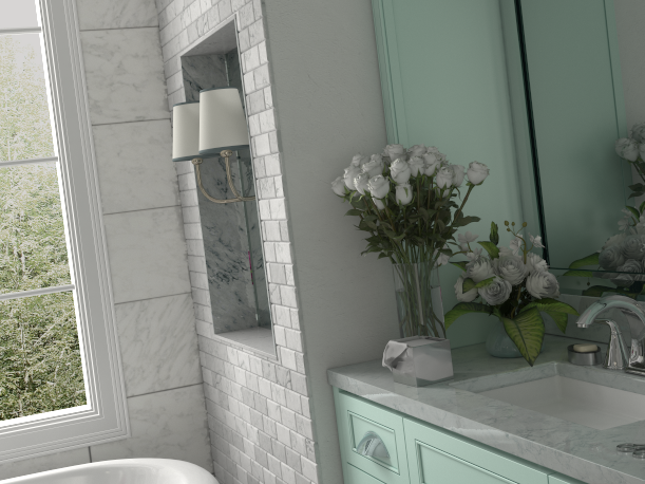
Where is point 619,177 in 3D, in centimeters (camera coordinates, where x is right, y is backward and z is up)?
(81, -262, 18)

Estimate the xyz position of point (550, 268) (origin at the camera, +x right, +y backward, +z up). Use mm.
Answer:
(704, -2937, -83)

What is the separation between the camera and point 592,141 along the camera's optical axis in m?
2.69

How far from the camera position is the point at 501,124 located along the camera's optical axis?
2.99m

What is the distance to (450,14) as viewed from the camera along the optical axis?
2916 millimetres

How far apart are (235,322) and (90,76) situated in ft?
3.78

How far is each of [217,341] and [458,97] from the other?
138cm

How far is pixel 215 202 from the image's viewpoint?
135 inches

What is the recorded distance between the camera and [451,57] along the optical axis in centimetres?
292

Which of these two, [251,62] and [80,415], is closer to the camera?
[251,62]

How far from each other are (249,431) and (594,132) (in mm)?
1606

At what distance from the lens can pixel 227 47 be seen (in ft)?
11.5

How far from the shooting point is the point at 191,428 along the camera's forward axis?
3.91m

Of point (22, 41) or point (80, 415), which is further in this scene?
point (22, 41)

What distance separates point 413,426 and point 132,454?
181 cm

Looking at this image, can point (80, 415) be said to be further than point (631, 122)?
Yes

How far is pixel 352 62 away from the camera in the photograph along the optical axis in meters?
2.85

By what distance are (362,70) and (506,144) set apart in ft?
1.72

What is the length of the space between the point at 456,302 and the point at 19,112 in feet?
21.5

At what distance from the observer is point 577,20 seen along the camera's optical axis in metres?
2.68

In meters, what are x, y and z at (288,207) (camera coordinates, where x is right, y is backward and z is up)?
(-0.10, -2.77, 0.10)

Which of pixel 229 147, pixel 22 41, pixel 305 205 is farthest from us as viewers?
pixel 22 41

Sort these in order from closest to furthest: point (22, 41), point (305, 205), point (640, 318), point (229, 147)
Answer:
point (640, 318)
point (305, 205)
point (229, 147)
point (22, 41)
